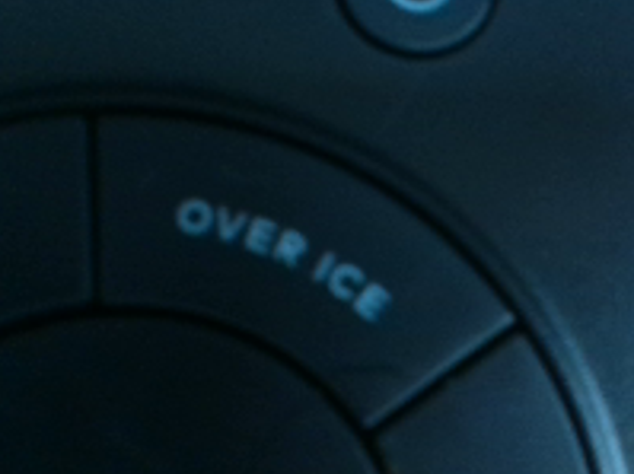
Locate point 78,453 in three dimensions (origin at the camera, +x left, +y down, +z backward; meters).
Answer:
(0.015, 0.014, -0.064)

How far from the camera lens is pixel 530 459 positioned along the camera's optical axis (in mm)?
67

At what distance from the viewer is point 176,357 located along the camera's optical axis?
0.213ft

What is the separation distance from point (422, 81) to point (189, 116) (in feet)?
0.055

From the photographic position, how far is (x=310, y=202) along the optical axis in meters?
0.067

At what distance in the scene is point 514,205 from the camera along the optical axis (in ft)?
0.226

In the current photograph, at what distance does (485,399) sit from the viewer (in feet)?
0.219

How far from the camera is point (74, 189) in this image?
2.58 inches

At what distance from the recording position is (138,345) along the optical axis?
6.5 cm

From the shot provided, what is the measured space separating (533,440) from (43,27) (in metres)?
0.044

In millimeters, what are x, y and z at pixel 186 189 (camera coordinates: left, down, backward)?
(9, -3, -66)

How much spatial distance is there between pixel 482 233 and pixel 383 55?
1.5 cm

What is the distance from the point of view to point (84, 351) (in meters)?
0.064

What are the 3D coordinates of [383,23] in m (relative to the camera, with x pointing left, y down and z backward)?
(-0.005, -0.015, -0.070)

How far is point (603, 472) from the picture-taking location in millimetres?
67

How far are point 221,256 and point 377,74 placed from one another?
17 millimetres
